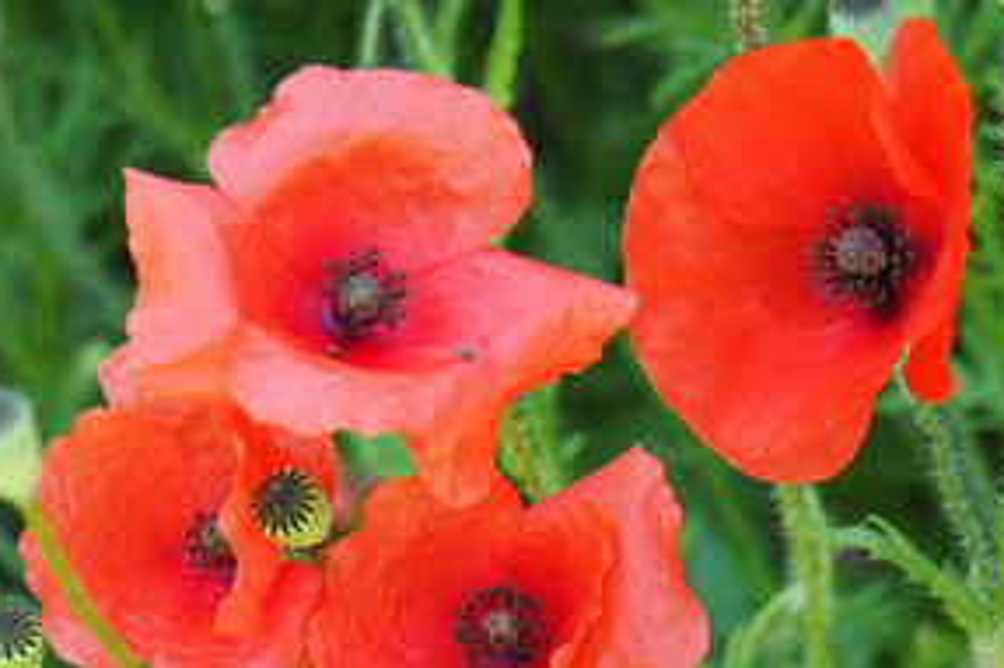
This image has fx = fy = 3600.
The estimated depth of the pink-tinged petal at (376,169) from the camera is 45.4 cm.
